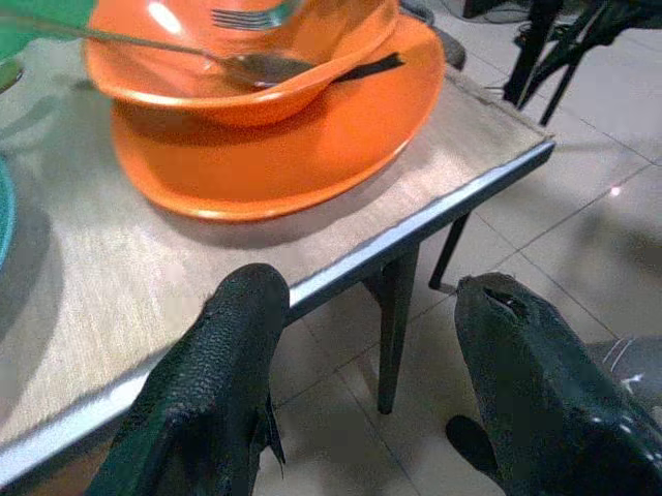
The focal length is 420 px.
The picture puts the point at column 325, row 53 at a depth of 0.273 m.
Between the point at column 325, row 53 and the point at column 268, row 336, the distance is 0.238 m.
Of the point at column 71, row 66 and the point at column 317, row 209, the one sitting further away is the point at column 71, row 66.
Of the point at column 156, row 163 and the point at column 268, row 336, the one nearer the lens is the point at column 268, row 336.
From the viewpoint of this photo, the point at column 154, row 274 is 0.209 m away.
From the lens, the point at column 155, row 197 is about 0.217 m away.
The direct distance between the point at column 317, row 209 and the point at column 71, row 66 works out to 0.236 m.
